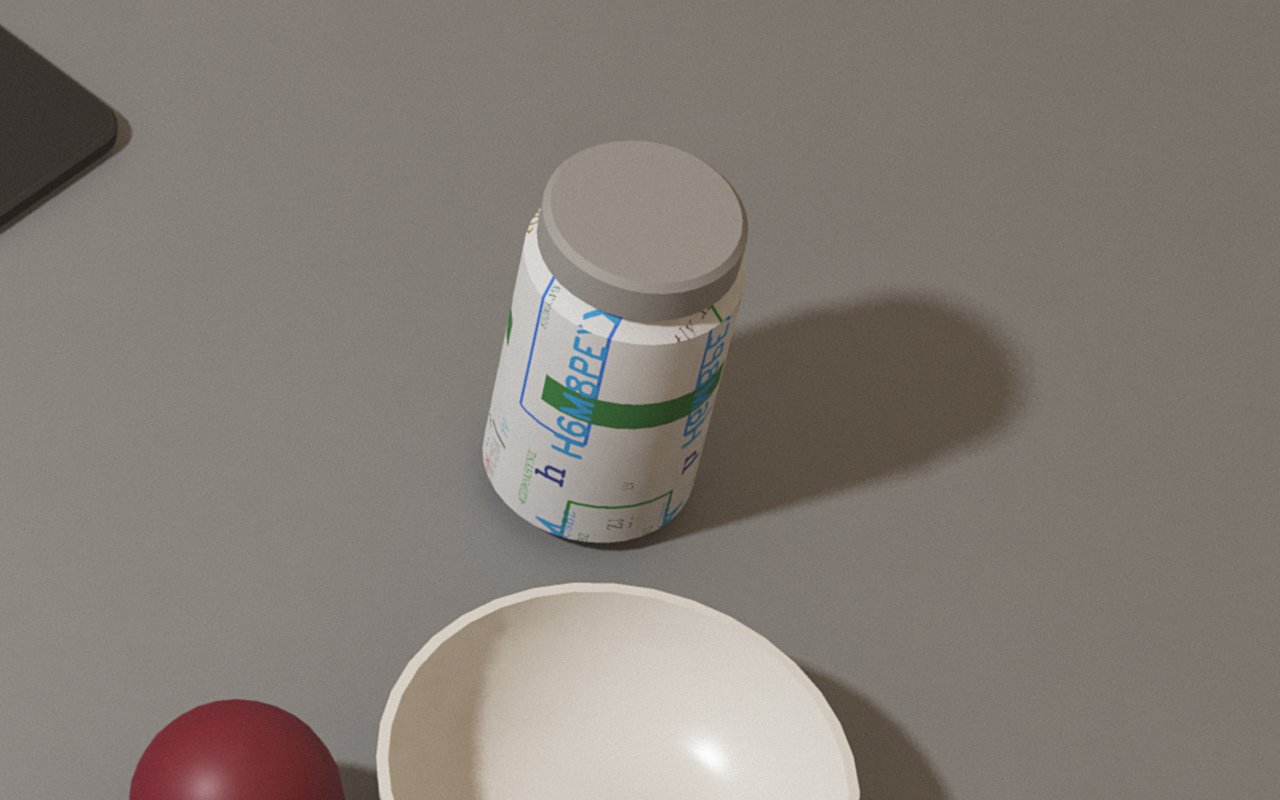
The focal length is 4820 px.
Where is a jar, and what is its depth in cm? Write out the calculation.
Location: (616, 341)
Edge pixels: (566, 537), (664, 145)
Size in the image = sqrt((664 - 566)^2 + (537 - 145)^2) = 404 px
Physical size: about 11.9 cm
Depth = focal length * physical size / size in the image = 4820 * 11.9 / 404 = 142.0 cm
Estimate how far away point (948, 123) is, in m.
1.516
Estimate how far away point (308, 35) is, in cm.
149.7
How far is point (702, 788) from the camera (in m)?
1.322
